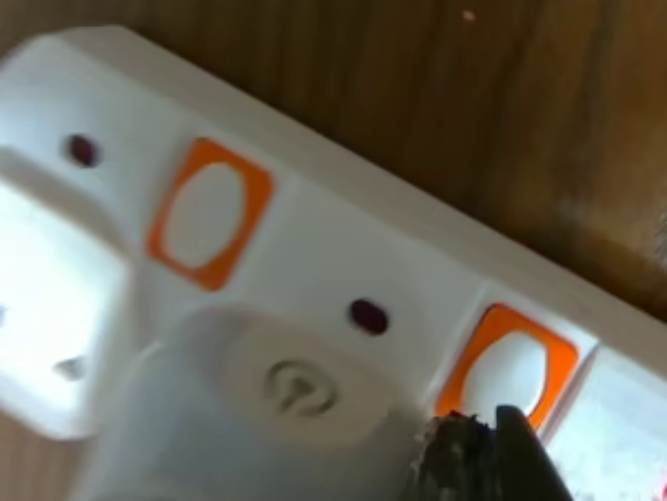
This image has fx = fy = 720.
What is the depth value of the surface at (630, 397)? 10.1 centimeters
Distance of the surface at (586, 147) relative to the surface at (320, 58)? 4.8 centimeters
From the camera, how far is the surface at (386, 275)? 11.0 centimeters
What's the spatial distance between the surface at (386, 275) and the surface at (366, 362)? 1.3 centimeters
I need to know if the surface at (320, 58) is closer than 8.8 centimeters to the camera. no
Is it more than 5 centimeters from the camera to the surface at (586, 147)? yes
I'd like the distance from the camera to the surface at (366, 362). 10.9 centimeters
